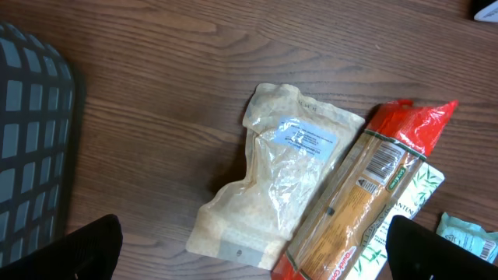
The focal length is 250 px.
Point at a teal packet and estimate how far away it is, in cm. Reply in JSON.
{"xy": [465, 233], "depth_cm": 33.0}
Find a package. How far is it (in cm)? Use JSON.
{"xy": [301, 131], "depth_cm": 28.3}
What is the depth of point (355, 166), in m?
0.291
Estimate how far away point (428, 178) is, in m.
0.320
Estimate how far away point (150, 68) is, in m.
0.307
